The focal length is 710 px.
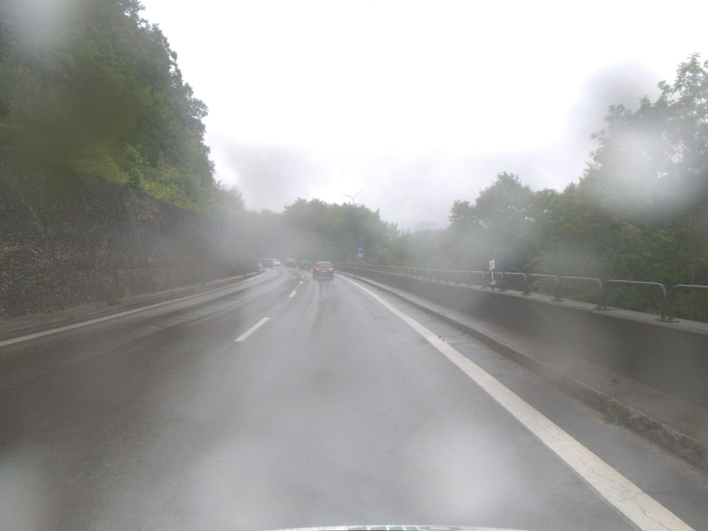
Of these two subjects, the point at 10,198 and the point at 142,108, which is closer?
the point at 10,198

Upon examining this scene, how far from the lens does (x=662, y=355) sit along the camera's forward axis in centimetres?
781

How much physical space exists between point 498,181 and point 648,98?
31.6 meters

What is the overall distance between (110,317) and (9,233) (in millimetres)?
3259

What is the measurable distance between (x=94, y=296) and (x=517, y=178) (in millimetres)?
46830

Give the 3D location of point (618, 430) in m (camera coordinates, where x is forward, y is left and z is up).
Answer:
(6.62, -2.47, -1.46)

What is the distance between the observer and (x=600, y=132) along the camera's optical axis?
3224 centimetres

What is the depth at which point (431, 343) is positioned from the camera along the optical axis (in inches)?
539

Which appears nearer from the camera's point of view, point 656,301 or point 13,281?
point 13,281

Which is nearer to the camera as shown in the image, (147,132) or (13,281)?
(13,281)

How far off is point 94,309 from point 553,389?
600 inches

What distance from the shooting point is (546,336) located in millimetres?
12261

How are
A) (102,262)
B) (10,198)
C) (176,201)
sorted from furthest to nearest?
(176,201) → (102,262) → (10,198)

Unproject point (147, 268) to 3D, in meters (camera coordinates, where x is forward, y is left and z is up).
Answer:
(29.11, 8.37, -0.12)

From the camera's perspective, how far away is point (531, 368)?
10.2 m

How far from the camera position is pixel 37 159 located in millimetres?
20268

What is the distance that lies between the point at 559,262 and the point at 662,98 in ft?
85.2

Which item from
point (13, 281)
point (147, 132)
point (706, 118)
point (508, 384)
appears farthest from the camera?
point (147, 132)

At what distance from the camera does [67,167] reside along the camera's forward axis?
2216 centimetres

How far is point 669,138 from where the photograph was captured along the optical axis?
95.7 feet

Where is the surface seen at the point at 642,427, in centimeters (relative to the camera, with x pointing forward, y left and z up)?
(650, -264, -141)

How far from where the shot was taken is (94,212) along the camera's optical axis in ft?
78.6

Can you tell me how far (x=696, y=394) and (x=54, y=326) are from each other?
553 inches
